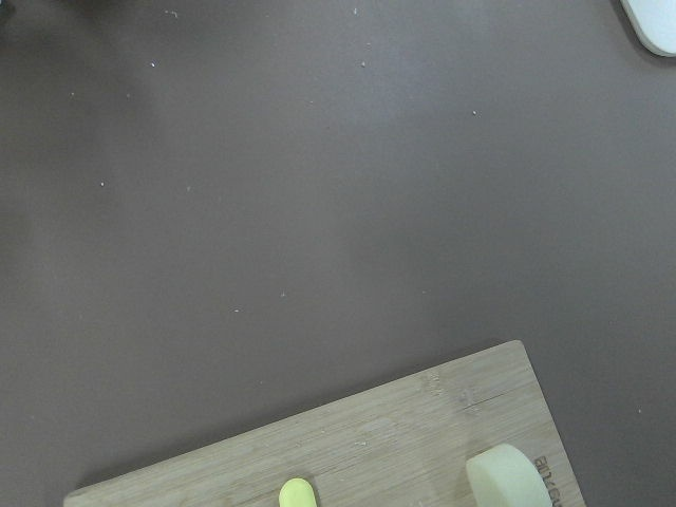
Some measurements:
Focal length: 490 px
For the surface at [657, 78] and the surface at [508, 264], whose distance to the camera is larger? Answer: The surface at [657, 78].
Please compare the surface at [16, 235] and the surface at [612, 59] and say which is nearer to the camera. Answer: The surface at [16, 235].
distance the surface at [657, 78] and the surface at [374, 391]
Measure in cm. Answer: About 49.3 centimetres.
